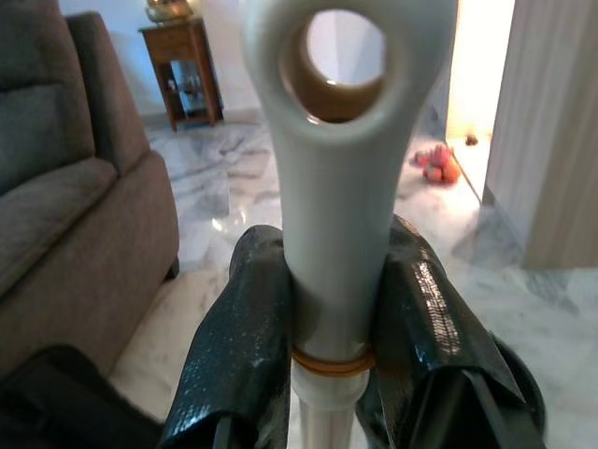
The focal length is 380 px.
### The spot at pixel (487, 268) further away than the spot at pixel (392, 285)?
Yes.

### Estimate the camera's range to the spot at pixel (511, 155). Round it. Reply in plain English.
About 46 inches from the camera.

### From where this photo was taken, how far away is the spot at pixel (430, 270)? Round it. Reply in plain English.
Roughly 3 inches from the viewpoint.

